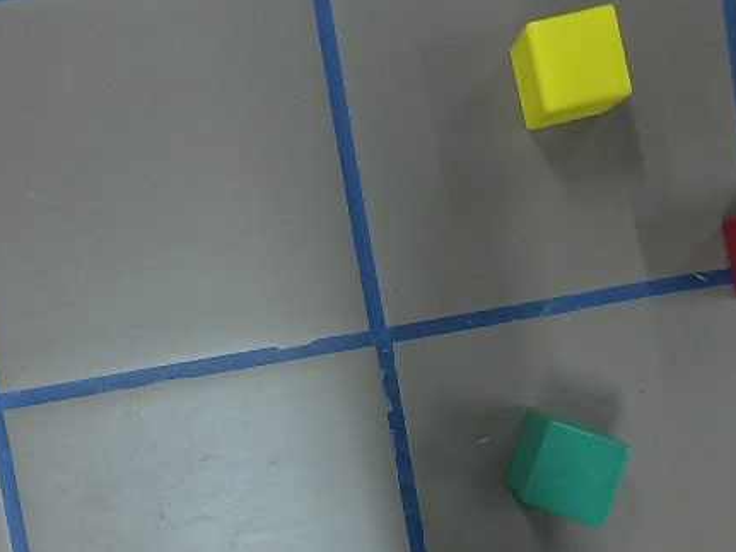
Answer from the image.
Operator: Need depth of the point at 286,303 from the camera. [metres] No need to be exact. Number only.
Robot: 0.48
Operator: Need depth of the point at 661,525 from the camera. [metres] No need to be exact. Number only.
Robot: 0.49
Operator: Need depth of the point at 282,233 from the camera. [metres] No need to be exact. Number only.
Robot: 0.48
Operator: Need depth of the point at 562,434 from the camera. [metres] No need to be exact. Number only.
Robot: 0.43
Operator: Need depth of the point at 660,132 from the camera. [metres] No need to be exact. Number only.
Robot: 0.49
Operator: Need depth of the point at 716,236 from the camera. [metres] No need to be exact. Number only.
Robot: 0.49
